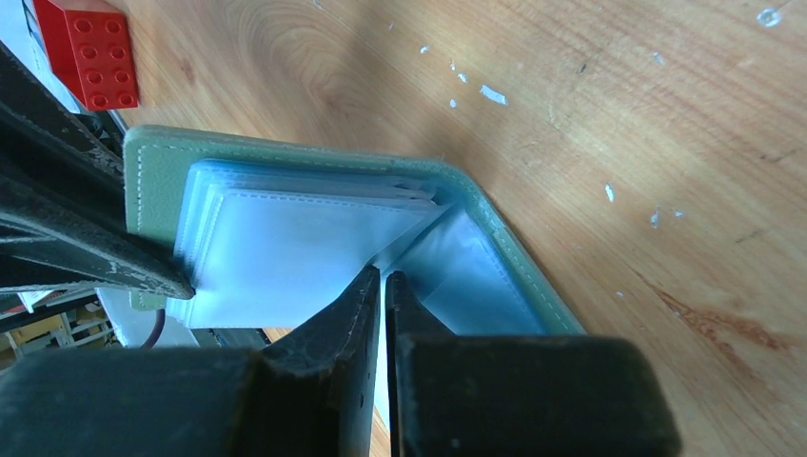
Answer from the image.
If the robot picked up the red block at column 89, row 51, it would carry it to the pale pocket sleeves at column 296, row 248 by moving it to the right in the frame.
toward the red block at column 89, row 51, the camera-relative depth direction for the pale pocket sleeves at column 296, row 248: farther
The vertical direction in the picture that takes the pale pocket sleeves at column 296, row 248 to the red block at column 89, row 51 is up.
